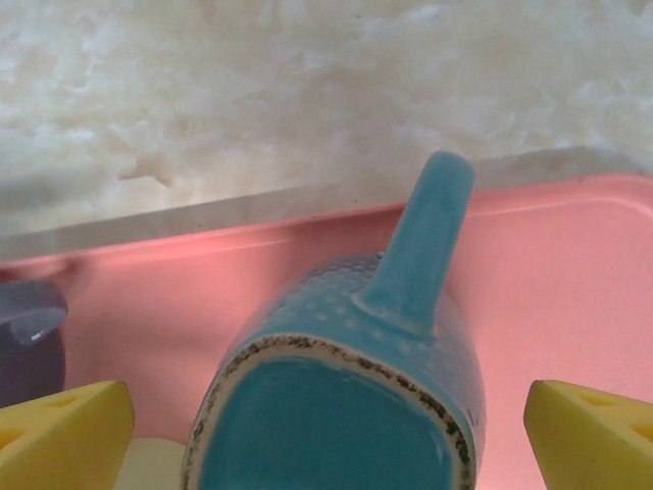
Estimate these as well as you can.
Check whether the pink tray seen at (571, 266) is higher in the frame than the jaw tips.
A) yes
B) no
A) yes

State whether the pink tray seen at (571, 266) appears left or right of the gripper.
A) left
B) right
B) right

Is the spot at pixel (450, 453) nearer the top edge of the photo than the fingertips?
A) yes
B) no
B) no

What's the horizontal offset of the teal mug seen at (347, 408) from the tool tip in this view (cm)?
Right by 0.3cm

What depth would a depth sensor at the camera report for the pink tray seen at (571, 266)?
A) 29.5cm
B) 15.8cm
B) 15.8cm

